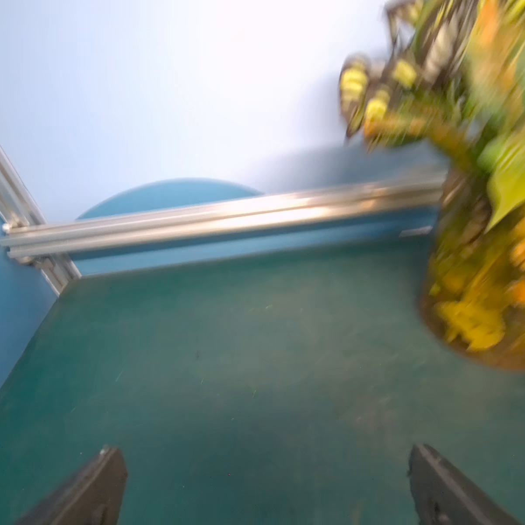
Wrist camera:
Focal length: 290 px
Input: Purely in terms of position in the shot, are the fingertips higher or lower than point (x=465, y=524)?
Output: Higher.
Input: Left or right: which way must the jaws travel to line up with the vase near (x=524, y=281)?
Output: Right.
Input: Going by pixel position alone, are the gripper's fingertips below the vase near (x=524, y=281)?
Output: Yes.
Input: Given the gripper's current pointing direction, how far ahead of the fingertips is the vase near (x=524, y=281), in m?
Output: 0.141 meters.
